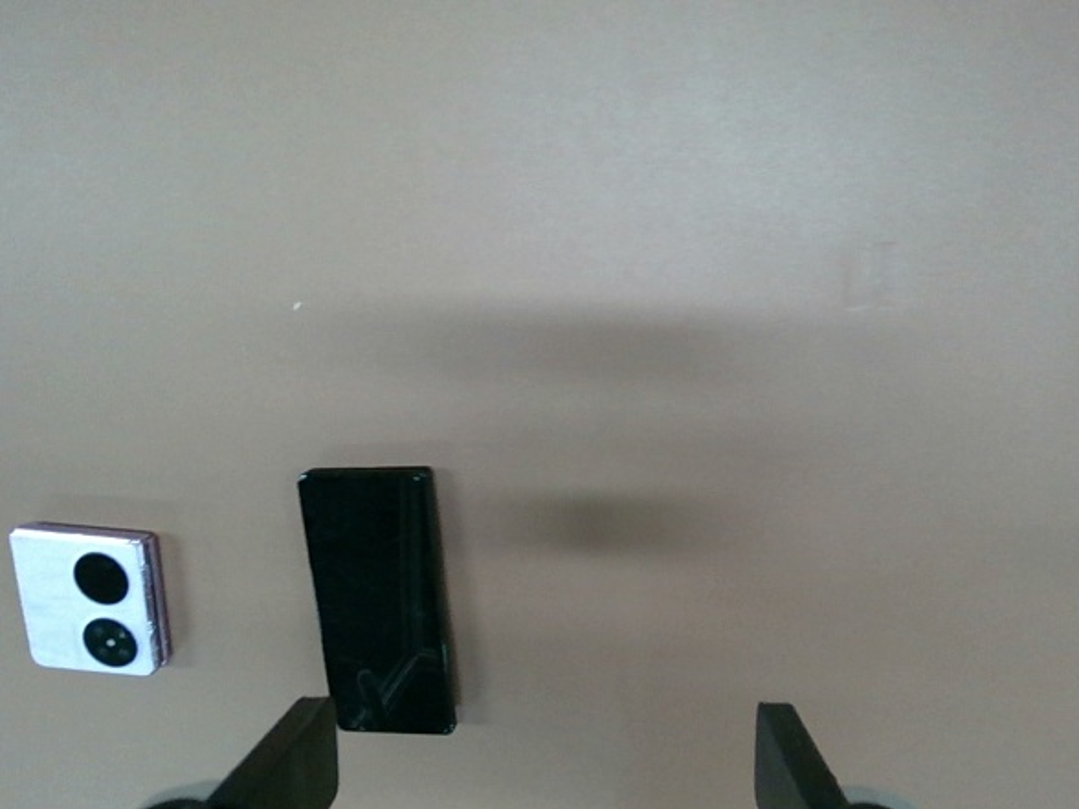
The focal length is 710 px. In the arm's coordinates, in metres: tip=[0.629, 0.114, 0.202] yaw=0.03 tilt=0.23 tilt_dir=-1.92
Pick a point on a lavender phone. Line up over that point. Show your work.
Lavender phone: at (92, 600)
Spot straight below the gripper: (607, 448)
Offset right in the picture ≈ -0.289 m
Offset up in the picture ≈ -0.086 m
Picture right, in the arm's axes = (cos(yaw), sin(yaw)) = (cos(0.03), sin(0.03)) = (1.000, 0.030)
Picture up, in the arm's axes = (-sin(yaw), cos(yaw)) = (-0.030, 1.000)
Move = offset right × picture right + offset up × picture up = -0.289 × (1.000, 0.030) + (-0.086) × (-0.030, 1.000) = (-0.286, -0.095) m
Target = tip + move = (0.629, 0.114) + (-0.286, -0.095) = (0.343, 0.019) m
Length of the move = √((-0.286)² + (-0.095)²) = 0.301 m
Already lined up (within 0.02 m)? 0.301 ≥ 0.02, so no
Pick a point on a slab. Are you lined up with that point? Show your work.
Slab: at (378, 597)
Spot straight below the gripper: (607, 448)
Offset right in the picture ≈ -0.123 m
Offset up in the picture ≈ -0.081 m
Picture right, in the arm's axes = (cos(yaw), sin(yaw)) = (cos(0.03), sin(0.03)) = (1.000, 0.030)
Picture up, in the arm's axes = (-sin(yaw), cos(yaw)) = (-0.030, 1.000)
Move = offset right × picture right + offset up × picture up = -0.123 × (1.000, 0.030) + (-0.081) × (-0.030, 1.000) = (-0.121, -0.085) m
Target = tip + move = (0.629, 0.114) + (-0.121, -0.085) = (0.508, 0.029) m
Length of the move = √((-0.121)² + (-0.085)²) = 0.148 m
Lined up (within 0.02 m)? 0.148 ≥ 0.02, so no
